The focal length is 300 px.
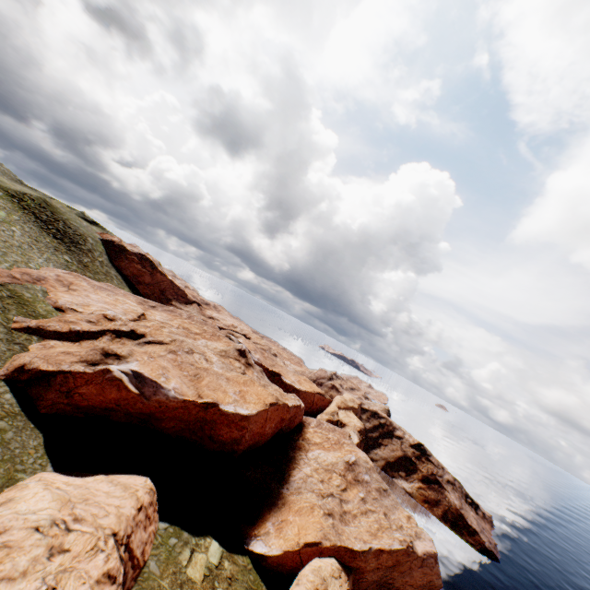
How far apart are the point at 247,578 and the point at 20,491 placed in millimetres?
19563

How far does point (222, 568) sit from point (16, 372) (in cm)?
2393

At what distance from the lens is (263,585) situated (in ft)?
86.4

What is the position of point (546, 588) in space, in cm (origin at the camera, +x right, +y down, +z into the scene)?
(4673, 5462, 5488)

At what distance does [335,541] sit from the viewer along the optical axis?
29.4 metres

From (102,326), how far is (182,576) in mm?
26727

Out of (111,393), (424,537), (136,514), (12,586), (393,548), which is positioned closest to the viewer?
(12,586)

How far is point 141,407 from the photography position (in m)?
28.3

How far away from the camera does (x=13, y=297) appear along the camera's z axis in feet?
104

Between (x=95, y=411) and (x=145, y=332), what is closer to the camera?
(x=95, y=411)

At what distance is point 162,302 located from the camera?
6981cm

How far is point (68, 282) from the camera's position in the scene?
42875 mm

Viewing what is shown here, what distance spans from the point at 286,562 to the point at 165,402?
19.1 meters

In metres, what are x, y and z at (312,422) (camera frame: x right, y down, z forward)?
(3.20, 23.94, 55.31)

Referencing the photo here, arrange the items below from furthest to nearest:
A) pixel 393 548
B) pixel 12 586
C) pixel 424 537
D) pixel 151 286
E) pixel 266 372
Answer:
pixel 151 286
pixel 266 372
pixel 424 537
pixel 393 548
pixel 12 586

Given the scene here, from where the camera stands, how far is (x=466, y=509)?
61.4 m

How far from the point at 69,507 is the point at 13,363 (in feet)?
49.5

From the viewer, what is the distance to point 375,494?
4022 centimetres

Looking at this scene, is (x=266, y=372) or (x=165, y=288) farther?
(x=165, y=288)

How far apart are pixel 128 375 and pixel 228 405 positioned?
11.4 meters

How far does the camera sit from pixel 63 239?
5275cm

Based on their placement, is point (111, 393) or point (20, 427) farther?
point (111, 393)

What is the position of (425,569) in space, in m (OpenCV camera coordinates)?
(14.30, 30.07, 32.34)
